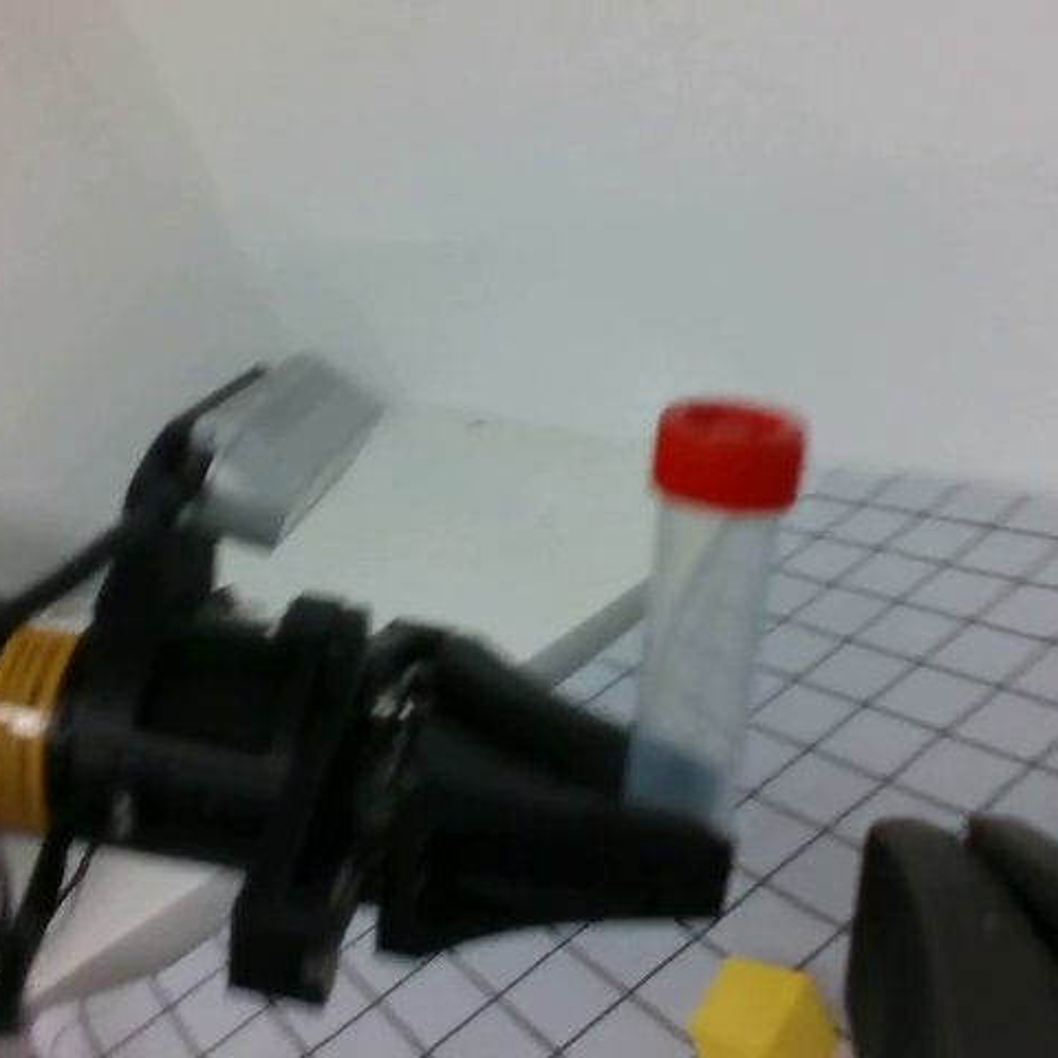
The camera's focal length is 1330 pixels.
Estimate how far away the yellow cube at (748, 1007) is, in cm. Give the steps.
Real span ≈ 4.5 cm
Opposite edges: (697, 1007), (825, 1007)
Span in the image = 825 - 697 = 128 px
Depth = focal length × real span / span in the image = 1330 × 4.5 / 128 = 46.8 cm
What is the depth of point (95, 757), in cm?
25.8
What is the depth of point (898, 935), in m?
0.101
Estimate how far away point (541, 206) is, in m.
0.965
